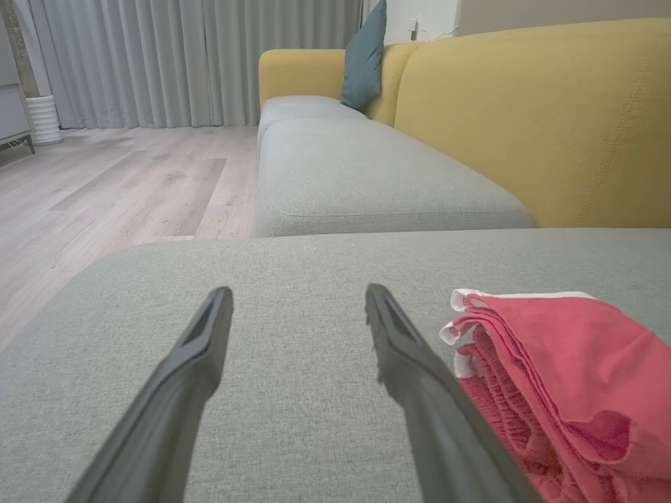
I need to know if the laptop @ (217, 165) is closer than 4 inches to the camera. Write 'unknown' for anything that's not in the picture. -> unknown
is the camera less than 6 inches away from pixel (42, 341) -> No.
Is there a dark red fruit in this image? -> No.
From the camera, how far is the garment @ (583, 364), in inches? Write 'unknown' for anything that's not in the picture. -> 8.4 inches.
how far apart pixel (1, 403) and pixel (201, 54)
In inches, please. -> 146.7 inches.
